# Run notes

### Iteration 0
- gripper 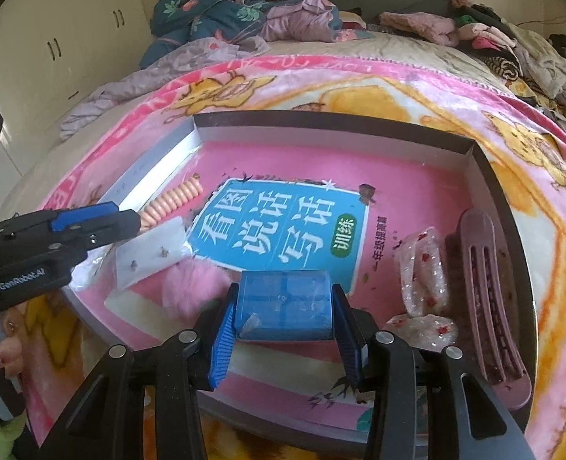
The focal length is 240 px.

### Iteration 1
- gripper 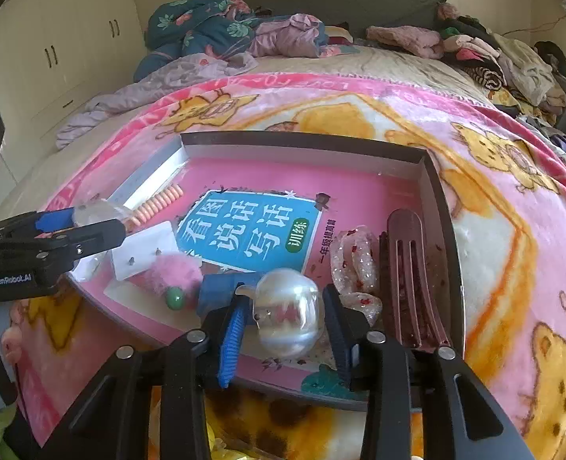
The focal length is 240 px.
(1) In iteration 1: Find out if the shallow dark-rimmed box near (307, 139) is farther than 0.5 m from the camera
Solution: no

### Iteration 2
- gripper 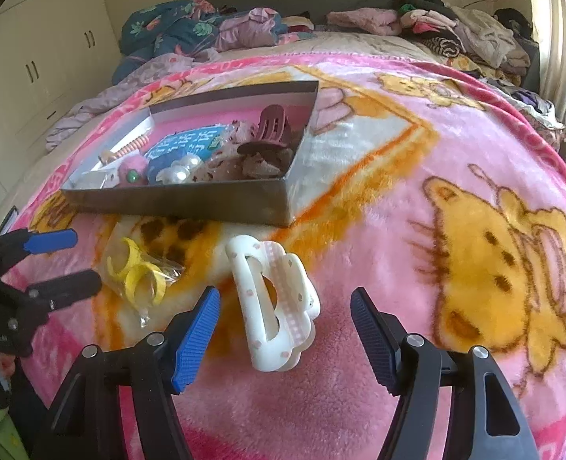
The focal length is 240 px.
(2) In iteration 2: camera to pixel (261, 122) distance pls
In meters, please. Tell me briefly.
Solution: 0.211 m or so.

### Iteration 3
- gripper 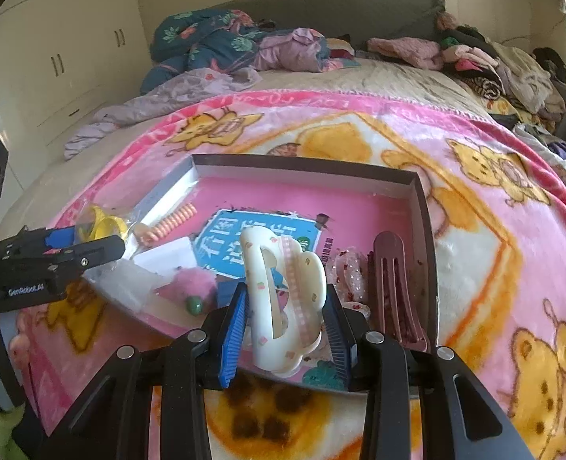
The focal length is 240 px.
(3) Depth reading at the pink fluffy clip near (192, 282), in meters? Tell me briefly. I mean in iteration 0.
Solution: Roughly 0.109 m from the viewpoint.

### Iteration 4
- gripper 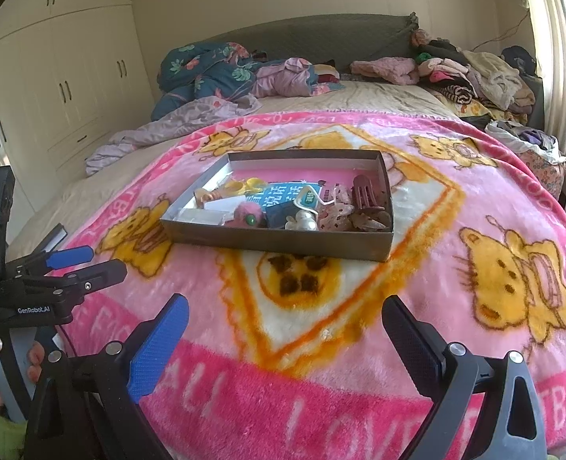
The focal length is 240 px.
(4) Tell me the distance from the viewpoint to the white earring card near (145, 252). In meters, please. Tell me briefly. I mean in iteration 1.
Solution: Maybe 0.183 m.
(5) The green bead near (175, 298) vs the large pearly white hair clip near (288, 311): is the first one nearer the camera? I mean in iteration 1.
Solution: no
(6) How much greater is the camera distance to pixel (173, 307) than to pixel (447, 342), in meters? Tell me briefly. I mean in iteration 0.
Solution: by 0.033 m
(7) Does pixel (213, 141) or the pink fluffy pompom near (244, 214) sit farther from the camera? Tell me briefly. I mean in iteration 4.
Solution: Pixel (213, 141) is further.
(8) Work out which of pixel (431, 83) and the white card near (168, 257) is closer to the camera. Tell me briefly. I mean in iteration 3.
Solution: The white card near (168, 257) is in front.
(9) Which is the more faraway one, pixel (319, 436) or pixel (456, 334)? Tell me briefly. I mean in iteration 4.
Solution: Probably pixel (456, 334).
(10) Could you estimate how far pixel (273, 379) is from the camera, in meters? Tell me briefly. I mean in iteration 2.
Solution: Looks like 0.110 m.
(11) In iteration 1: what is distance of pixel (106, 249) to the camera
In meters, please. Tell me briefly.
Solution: It's roughly 0.127 m from the lens.
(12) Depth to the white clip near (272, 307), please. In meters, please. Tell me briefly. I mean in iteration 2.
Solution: 0.114 m, roughly.
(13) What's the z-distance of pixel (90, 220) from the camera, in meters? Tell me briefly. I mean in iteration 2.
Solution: Roughly 0.218 m.
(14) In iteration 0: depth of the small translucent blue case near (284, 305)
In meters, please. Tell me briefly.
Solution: About 0.101 m.
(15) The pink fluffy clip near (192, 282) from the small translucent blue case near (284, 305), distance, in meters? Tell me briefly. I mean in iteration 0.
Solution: I get 0.045 m.
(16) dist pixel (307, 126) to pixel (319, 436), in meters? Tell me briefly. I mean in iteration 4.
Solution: That's roughly 0.688 m.
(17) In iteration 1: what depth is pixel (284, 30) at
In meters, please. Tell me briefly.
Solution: Pixel (284, 30) sits about 0.864 m away.
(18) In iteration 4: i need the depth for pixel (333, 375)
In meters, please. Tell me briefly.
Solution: Pixel (333, 375) sits about 0.174 m away.
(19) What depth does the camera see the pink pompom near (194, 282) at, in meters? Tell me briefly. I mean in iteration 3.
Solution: About 0.173 m.
